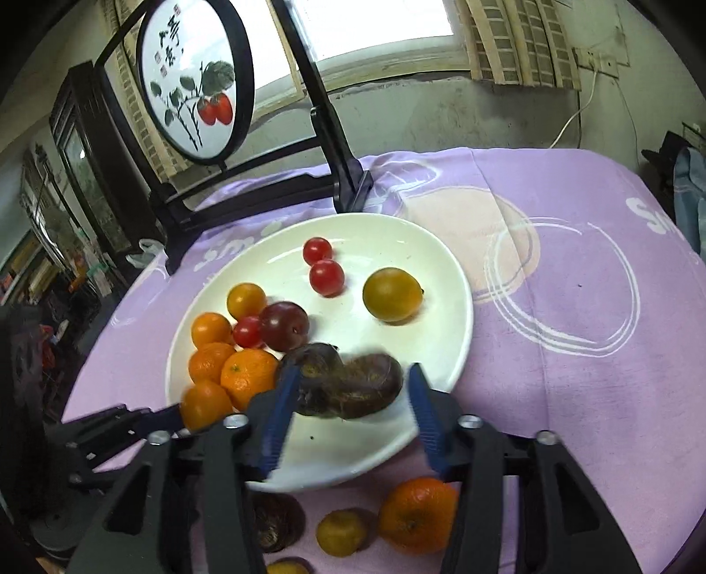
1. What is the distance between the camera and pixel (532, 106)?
Approx. 55.8 cm
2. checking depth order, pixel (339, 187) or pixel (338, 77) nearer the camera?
Pixel (339, 187)
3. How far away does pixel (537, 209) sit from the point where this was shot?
Approx. 22.2 cm
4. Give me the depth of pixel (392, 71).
Approx. 61.5 cm
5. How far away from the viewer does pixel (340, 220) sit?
Approx. 27.2 cm
